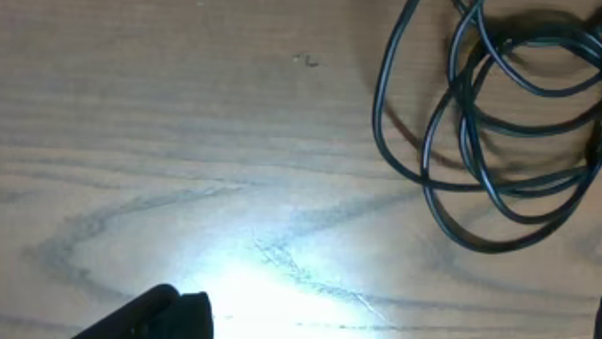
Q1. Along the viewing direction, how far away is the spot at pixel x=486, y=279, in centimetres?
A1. 34.3

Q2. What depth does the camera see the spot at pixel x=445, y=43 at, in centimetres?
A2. 31.7

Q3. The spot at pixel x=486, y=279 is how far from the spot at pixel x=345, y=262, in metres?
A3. 0.088

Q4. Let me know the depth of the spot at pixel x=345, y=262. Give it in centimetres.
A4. 33.6

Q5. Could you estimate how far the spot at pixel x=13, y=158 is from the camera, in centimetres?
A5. 31.8

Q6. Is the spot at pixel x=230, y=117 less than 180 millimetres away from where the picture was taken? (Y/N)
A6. N.

